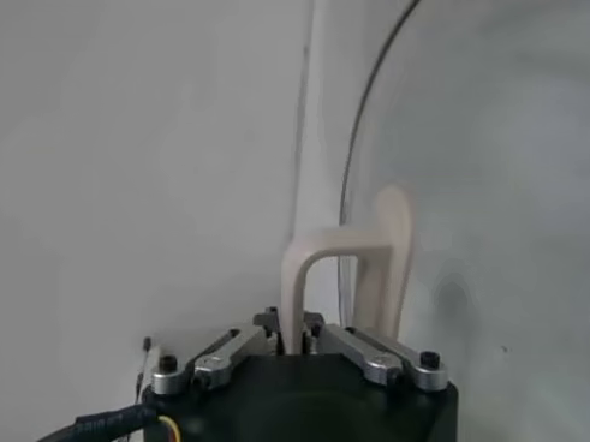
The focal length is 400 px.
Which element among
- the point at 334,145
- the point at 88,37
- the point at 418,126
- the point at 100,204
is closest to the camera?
the point at 418,126

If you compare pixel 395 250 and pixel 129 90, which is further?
pixel 129 90

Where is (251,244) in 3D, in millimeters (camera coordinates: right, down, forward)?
(-64, 34, 574)

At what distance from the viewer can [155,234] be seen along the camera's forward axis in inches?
21.27

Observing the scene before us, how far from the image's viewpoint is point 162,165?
509mm

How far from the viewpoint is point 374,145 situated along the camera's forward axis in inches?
12.11

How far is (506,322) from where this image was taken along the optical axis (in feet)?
0.58

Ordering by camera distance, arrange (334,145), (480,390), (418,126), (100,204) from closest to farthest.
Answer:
(480,390) < (418,126) < (334,145) < (100,204)

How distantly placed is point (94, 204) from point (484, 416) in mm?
492

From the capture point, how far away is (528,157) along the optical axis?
0.17m

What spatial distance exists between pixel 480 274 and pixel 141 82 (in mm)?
436

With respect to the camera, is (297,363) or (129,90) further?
(129,90)

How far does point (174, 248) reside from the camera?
552 millimetres

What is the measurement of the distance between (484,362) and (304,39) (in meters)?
0.43

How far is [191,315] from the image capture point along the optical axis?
0.59 m

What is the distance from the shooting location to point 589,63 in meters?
0.14

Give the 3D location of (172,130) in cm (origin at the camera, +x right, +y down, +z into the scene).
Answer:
(-15.8, -11.6, 49.7)

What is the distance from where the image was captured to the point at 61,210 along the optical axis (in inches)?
19.72

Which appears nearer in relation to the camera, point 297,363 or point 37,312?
point 297,363

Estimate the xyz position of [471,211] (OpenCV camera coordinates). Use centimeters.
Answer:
(8.6, -0.4, 19.9)

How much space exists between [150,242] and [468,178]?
1.474 ft

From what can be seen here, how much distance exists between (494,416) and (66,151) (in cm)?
51.1

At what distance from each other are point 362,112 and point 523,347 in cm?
21.9
